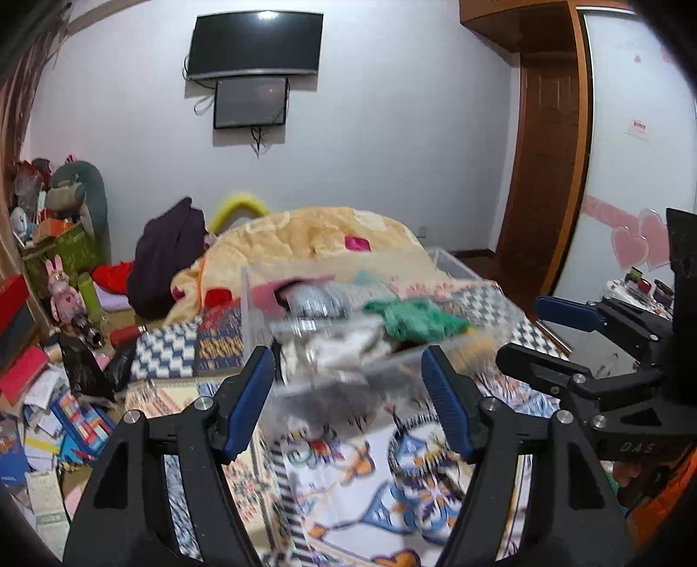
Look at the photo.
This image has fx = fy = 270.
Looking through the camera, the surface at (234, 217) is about 1.44 m away.
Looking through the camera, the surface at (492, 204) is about 2.11 m away.
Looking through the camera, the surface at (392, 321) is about 0.22 m away.
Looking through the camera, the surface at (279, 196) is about 1.50 m away.
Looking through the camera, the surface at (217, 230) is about 1.43 m away.
